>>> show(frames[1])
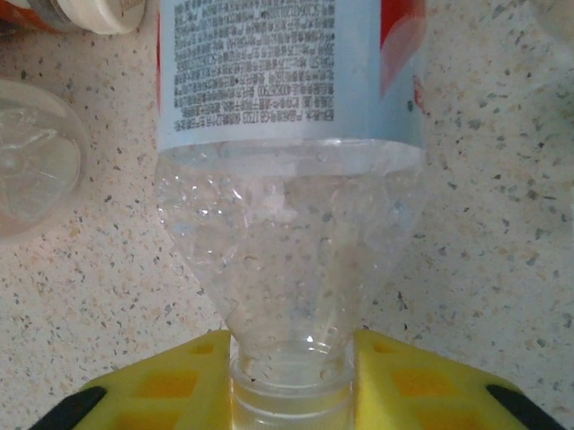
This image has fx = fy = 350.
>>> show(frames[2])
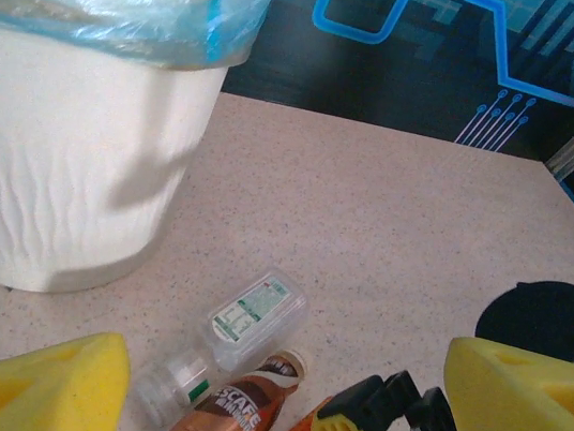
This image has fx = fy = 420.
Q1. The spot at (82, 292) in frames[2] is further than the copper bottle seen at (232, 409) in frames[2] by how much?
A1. From the viewpoint, the spot at (82, 292) in frames[2] is farther than the copper bottle seen at (232, 409) in frames[2] by approximately 7.4 cm.

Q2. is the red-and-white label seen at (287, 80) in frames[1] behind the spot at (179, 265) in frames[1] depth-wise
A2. no

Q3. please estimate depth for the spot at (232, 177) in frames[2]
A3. The spot at (232, 177) in frames[2] lies at roughly 55.5 cm from the camera.

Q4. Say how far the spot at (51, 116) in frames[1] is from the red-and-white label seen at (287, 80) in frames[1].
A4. The direct distance between the spot at (51, 116) in frames[1] and the red-and-white label seen at (287, 80) in frames[1] works out to 12.2 cm.

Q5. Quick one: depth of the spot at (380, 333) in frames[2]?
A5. The spot at (380, 333) in frames[2] lies at roughly 48.0 cm from the camera.

